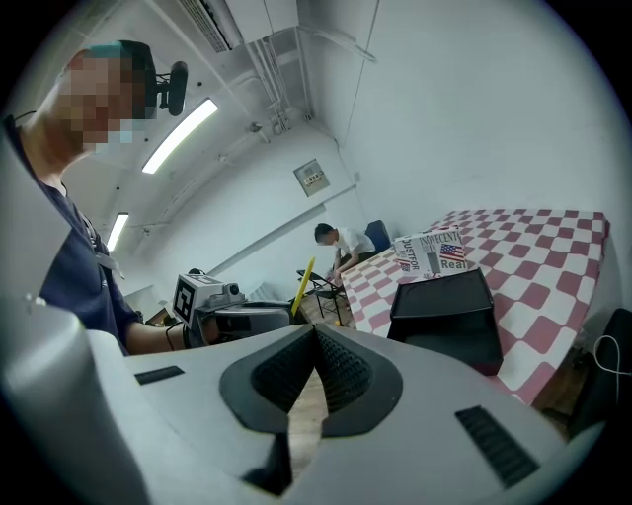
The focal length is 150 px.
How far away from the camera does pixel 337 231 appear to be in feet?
5.791

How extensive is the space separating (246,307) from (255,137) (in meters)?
3.103

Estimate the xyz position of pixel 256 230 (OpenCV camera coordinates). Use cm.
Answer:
(-113.7, -39.2, 270.2)

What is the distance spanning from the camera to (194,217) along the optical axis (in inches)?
104.06

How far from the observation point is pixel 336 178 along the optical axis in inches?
99.76

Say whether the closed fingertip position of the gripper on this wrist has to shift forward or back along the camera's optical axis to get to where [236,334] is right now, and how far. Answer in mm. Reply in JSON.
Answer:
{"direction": "forward", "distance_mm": 64}

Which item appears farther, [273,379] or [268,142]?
[268,142]

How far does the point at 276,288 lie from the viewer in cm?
292.2

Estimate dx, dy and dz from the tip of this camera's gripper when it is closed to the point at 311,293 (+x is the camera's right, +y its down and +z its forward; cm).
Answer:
(-8.9, 82.0, 287.9)

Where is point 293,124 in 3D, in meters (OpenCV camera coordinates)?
(-0.428, -2.414, 2.333)

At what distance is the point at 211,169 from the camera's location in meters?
2.292

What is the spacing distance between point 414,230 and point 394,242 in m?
1.339

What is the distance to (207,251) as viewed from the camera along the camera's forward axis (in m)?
2.774

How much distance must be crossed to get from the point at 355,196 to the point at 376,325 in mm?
2550

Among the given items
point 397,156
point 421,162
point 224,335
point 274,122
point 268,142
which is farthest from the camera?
point 268,142

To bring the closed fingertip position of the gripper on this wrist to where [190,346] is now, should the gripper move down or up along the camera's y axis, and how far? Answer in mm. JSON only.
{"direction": "down", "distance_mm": 105}

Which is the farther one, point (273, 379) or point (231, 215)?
point (231, 215)

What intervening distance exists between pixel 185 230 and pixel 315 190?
2.987 m

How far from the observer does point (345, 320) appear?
173.8cm

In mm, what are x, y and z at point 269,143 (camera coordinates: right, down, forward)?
(-896, -2047, 2409)

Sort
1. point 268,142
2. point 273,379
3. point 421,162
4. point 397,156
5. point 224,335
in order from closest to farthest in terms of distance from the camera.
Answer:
point 273,379 < point 224,335 < point 421,162 < point 397,156 < point 268,142

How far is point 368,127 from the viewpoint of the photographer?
4.234 ft

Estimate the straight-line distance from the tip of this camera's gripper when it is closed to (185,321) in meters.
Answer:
0.196

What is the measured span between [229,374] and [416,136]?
143.8 cm

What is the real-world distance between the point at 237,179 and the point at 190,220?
1.436 m

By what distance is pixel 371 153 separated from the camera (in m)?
1.560

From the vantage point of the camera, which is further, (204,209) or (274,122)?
(204,209)
